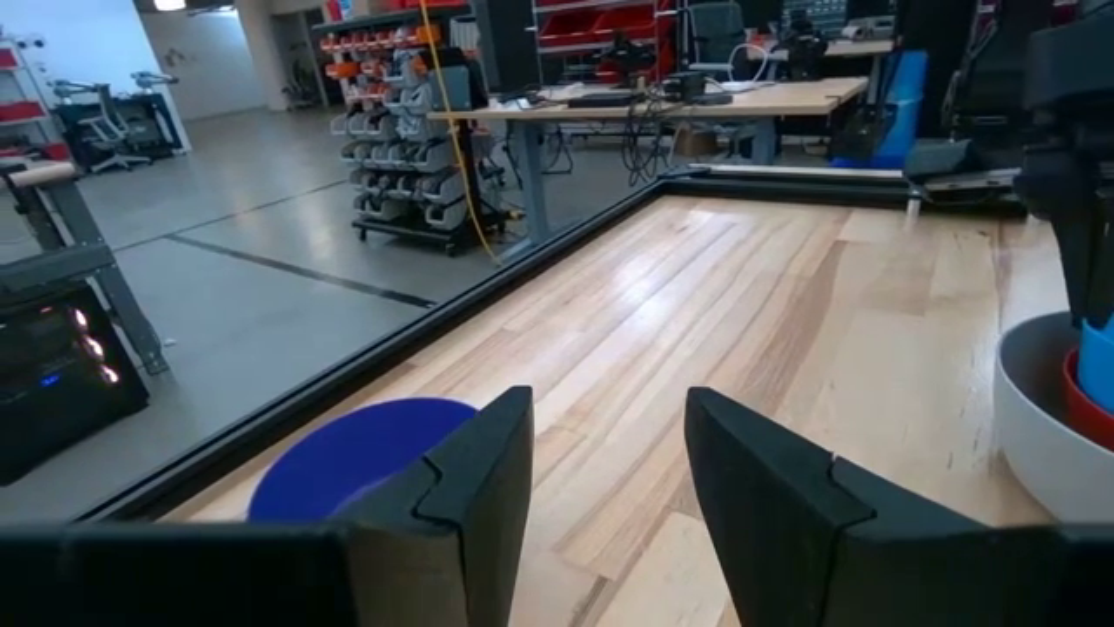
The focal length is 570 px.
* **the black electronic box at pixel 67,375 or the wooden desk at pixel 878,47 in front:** the black electronic box
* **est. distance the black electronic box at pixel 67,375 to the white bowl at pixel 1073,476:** 2497 mm
